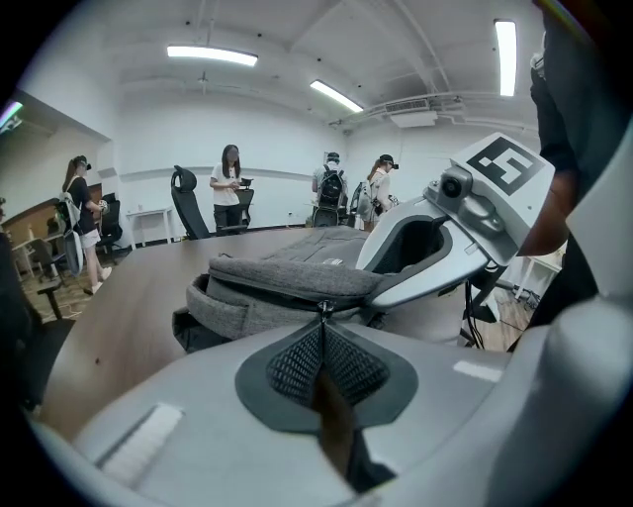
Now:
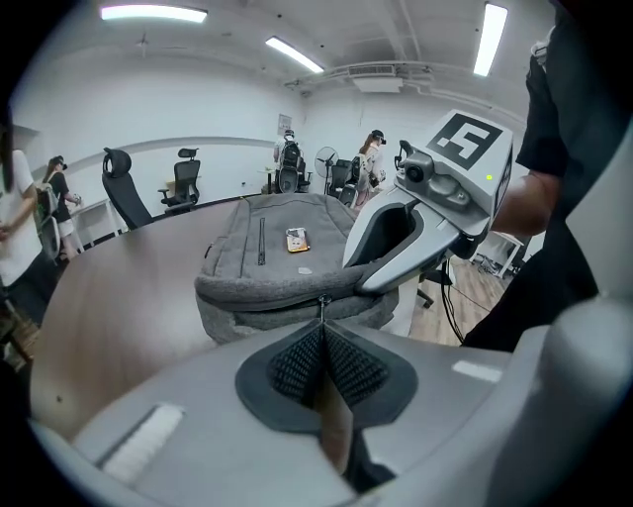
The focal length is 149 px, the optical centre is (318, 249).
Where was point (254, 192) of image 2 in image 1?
[299, 222]
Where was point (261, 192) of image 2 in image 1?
[305, 223]
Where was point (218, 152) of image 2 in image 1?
[269, 185]
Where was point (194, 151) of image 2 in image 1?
[249, 180]
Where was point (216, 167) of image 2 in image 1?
[267, 197]
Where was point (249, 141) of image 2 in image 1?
[297, 175]
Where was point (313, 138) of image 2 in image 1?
[355, 175]
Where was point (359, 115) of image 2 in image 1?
[399, 150]
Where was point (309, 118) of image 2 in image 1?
[351, 155]
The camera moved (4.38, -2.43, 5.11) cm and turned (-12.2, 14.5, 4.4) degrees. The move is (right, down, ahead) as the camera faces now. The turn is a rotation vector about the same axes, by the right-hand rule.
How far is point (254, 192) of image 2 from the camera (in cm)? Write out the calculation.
Match in image 1: (299, 222)
Lens distortion: small
With the camera's turn undone = (299, 222) rotated by (12.2, -14.5, -4.4) degrees = (252, 187)
Parallax in y = 187 - 192 = -5 px, too small to triangulate
Depth ≈ 355.3 cm
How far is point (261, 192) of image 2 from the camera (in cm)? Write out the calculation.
Match in image 1: (305, 223)
Lens distortion: small
With the camera's turn undone = (305, 223) rotated by (12.2, -14.5, -4.4) degrees = (259, 188)
Parallax in y = 188 - 192 = -4 px, too small to triangulate
Depth ≈ 371.1 cm
